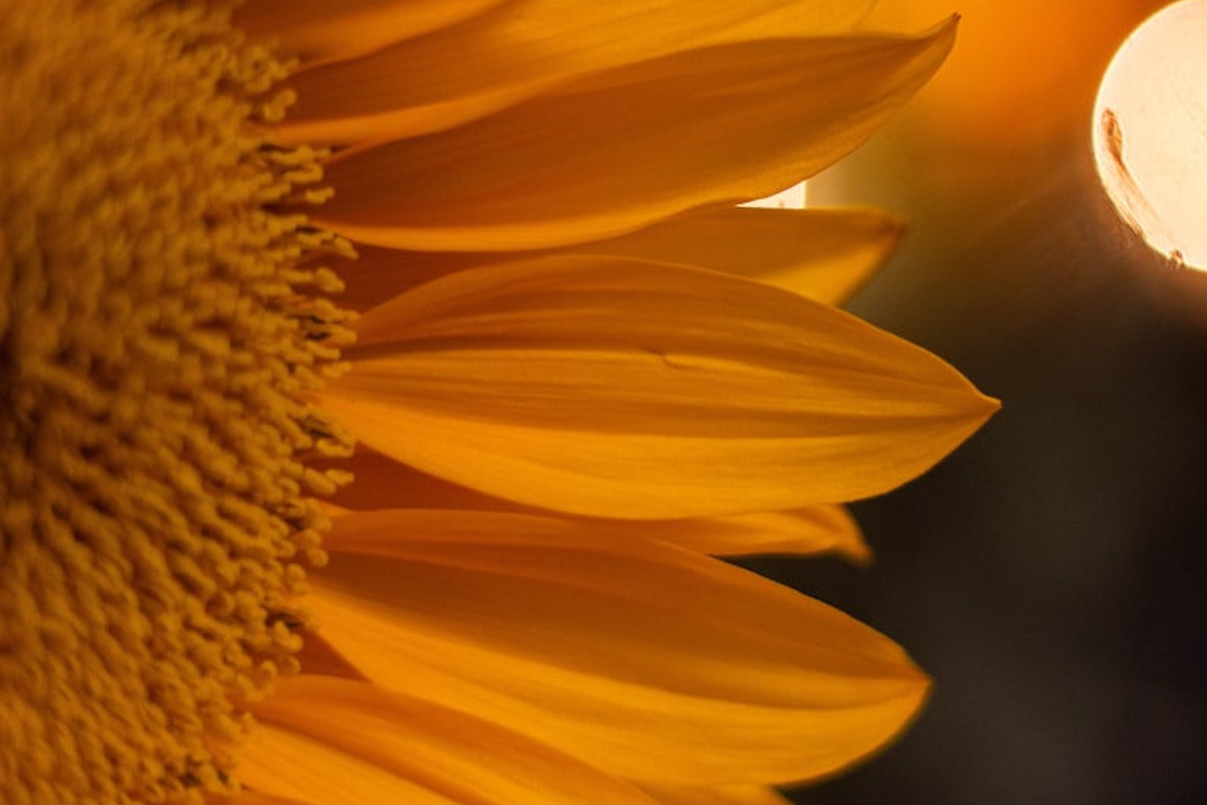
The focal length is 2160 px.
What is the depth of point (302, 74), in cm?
20.1
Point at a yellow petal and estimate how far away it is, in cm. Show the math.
Position in the image: (649, 393)
Endpoints: (333, 383), (988, 416)
Size in pixels = sqrt((988 - 333)^2 + (416 - 383)^2) = 656 px
Actual size ≈ 6.2 cm
Depth = focal length * actual size / size in pixels = 2160 * 6.2 / 656 = 20.4 cm
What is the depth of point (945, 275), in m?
0.245
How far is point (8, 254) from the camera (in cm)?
18.1
